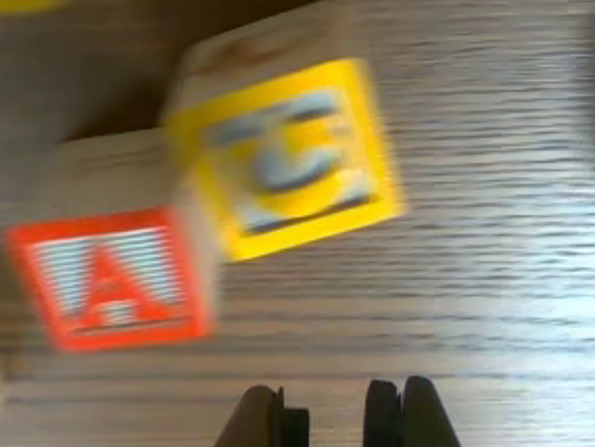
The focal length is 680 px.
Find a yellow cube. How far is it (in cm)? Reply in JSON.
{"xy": [274, 128], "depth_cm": 10.5}
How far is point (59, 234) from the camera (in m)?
0.12
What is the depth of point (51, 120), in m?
0.14
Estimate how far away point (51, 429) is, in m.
0.19
